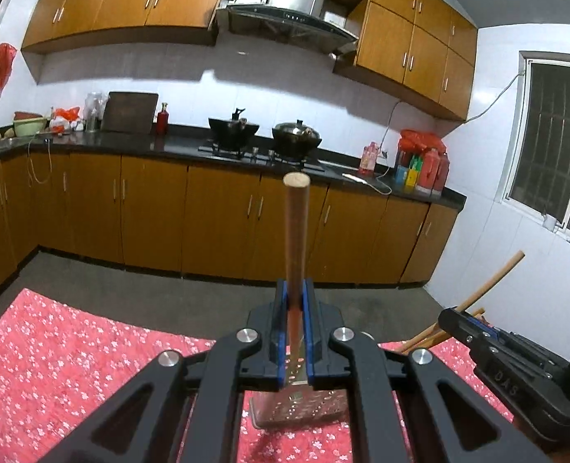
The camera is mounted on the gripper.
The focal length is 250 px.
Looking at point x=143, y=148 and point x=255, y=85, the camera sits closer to point x=143, y=148.
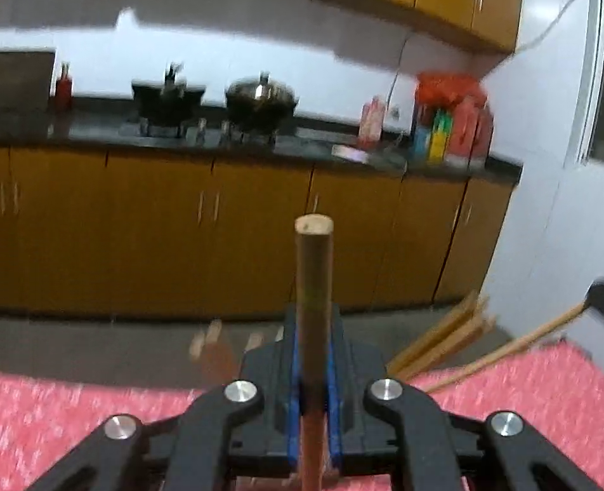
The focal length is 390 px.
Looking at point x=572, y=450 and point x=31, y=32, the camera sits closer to point x=572, y=450.
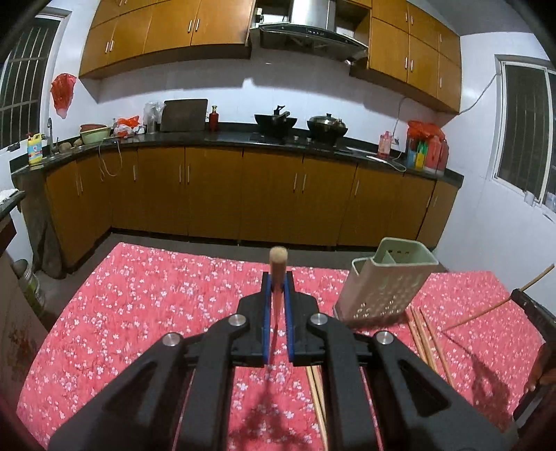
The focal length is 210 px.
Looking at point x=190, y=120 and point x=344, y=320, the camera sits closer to point x=344, y=320.
